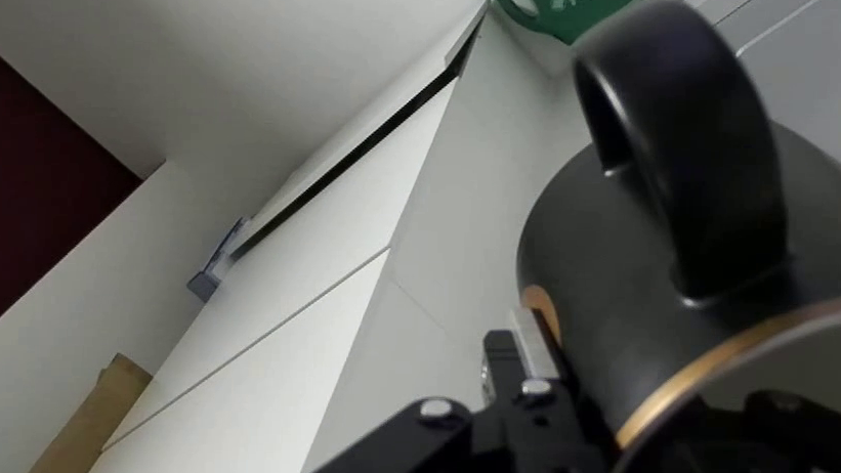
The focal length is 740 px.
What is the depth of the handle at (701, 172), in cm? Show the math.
Real size ≈ 5.0 cm
Endpoints: (621, 12), (753, 276)
Size in the image = √((753 − 621)² + (276 − 12)²) = 295 px
Depth = focal length × real size / size in the image = 740 × 5.0 / 295 = 12.5 cm
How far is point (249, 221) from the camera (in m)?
1.617
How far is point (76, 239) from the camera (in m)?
1.642
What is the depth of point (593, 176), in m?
0.166
